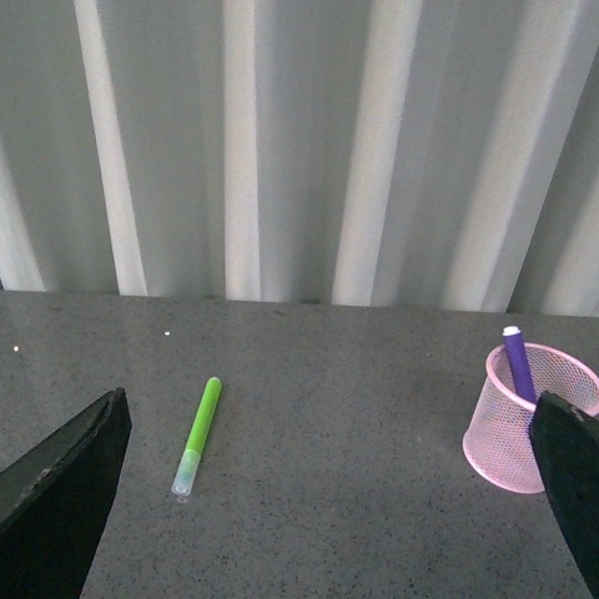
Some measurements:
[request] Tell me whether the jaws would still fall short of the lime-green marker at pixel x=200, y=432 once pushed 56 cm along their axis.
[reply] Nope
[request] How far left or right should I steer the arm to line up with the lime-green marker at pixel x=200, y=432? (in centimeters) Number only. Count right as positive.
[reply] -8.0
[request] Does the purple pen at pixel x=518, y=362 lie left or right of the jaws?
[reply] right
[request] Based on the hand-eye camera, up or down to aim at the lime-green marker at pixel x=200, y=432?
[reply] down
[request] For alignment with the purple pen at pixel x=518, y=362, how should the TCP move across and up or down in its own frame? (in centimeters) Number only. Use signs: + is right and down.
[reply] [19.2, 18.0]
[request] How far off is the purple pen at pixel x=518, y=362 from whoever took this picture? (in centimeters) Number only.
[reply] 41.7
